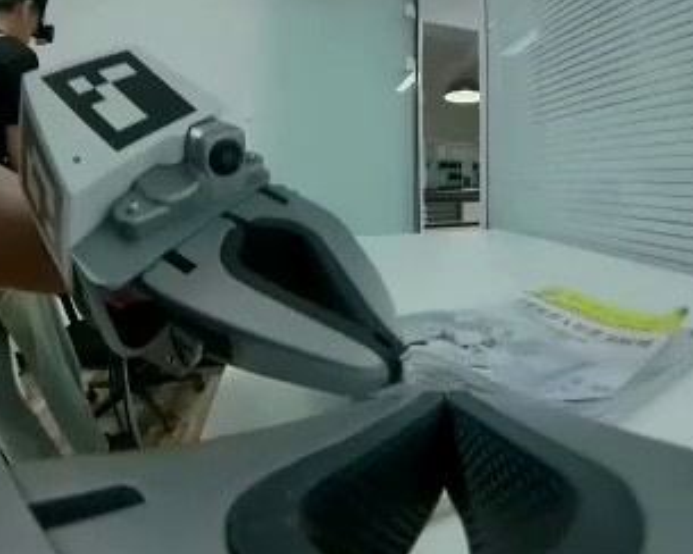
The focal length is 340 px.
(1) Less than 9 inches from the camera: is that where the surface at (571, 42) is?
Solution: no
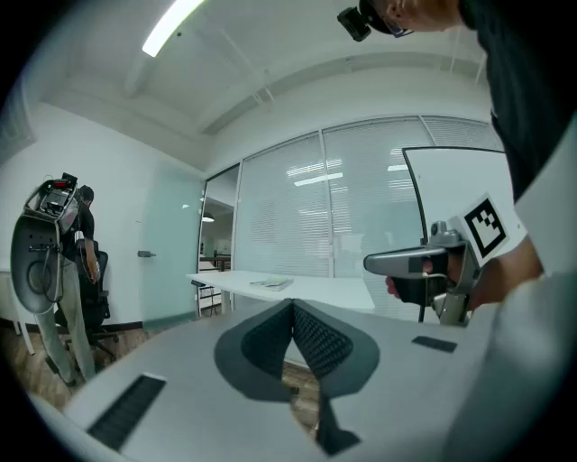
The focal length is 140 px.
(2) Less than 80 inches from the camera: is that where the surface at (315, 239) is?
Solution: yes
